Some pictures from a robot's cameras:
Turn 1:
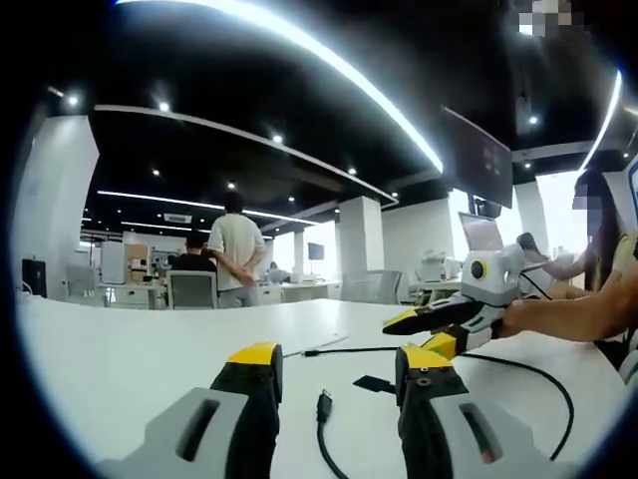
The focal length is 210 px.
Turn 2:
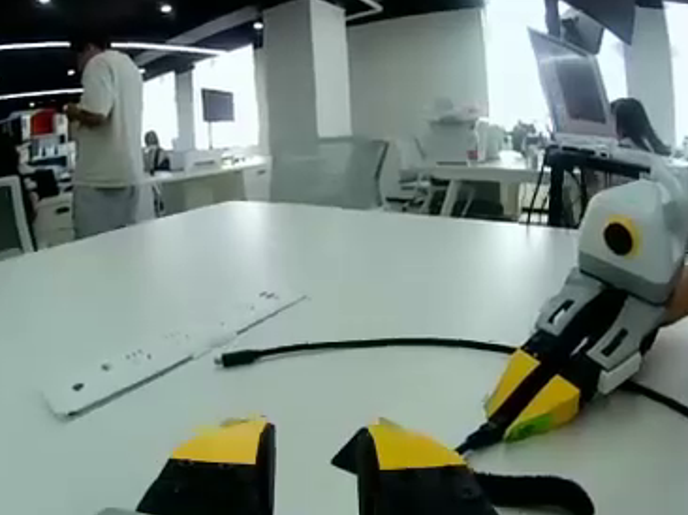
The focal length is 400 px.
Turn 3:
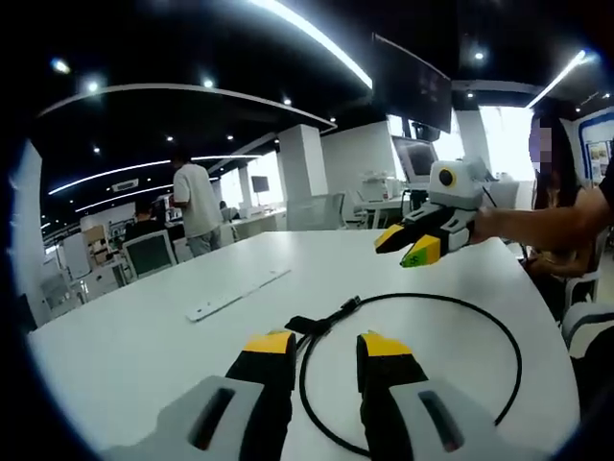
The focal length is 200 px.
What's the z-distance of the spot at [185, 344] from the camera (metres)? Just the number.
0.24
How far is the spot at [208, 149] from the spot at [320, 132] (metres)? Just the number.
2.88
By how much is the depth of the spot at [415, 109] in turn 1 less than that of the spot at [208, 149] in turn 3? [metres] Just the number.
1.98
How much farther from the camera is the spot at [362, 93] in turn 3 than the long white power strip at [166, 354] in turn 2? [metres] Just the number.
2.81
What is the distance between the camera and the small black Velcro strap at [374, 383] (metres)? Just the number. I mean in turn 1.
0.25
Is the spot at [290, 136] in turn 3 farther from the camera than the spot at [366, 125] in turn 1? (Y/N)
Y
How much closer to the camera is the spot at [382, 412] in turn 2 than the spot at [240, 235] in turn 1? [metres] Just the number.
1.31
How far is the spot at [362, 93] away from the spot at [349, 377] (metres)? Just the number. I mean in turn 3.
4.19
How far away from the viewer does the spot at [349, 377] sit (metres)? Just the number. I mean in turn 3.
0.18
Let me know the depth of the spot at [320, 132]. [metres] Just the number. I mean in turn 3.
4.66
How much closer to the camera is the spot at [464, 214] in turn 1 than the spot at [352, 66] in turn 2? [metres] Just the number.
3.79
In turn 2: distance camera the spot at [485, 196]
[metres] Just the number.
2.54
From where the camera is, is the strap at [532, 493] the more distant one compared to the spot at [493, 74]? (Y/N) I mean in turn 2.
N
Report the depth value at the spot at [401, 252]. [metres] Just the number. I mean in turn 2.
0.57
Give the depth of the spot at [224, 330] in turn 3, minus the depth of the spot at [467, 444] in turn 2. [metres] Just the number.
0.09
